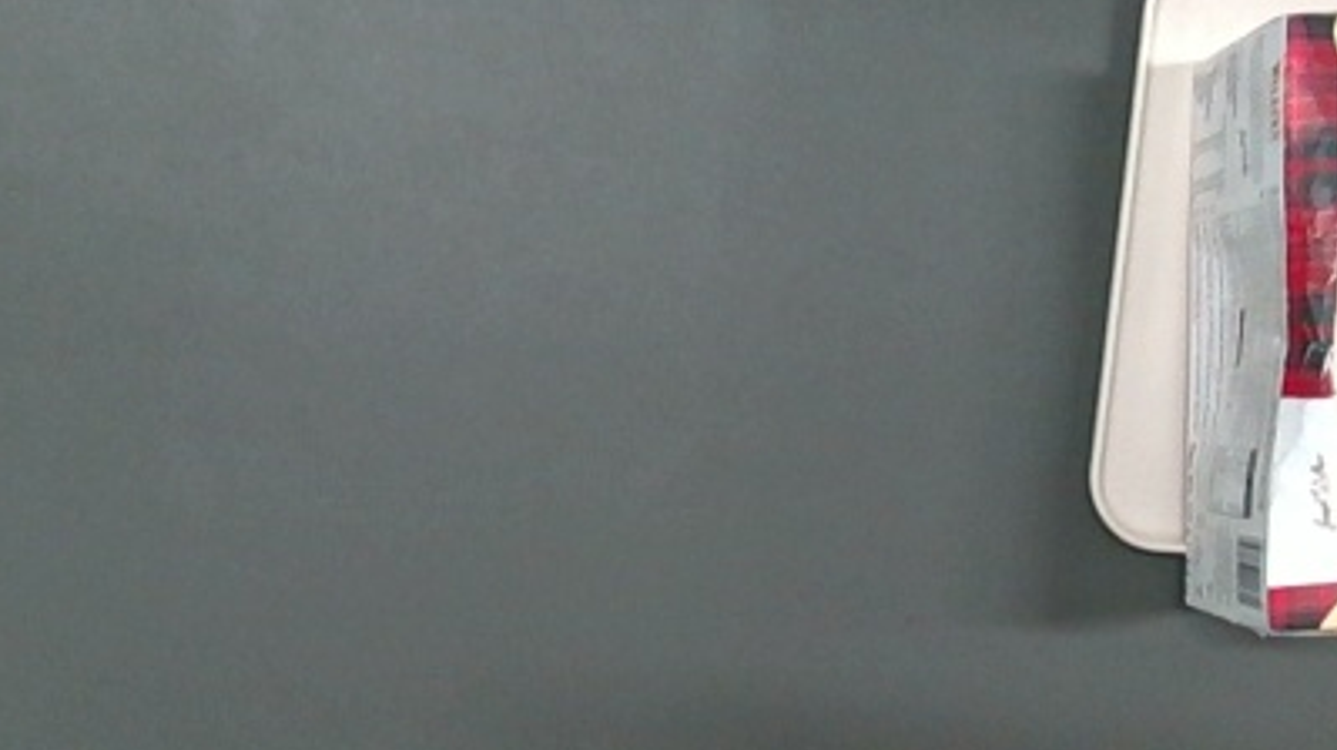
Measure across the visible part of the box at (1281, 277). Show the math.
Physical span: about 23.6 cm
Edges: (1269, 634), (1291, 15)
Apparent span = sqrt((1291 - 1269)^2 + (634 - 15)^2) = 619 px
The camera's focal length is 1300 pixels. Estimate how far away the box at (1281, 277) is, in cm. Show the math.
Distance = focal length * physical span / apparent span = 1300 * 23.6 / 619 = 49.6 cm
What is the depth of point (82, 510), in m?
0.594
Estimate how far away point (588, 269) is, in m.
0.577
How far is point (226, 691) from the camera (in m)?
0.607
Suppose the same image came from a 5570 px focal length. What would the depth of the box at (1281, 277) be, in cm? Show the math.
Distance = focal length * physical span / apparent span = 5570 * 23.6 / 619 = 212.4 cm
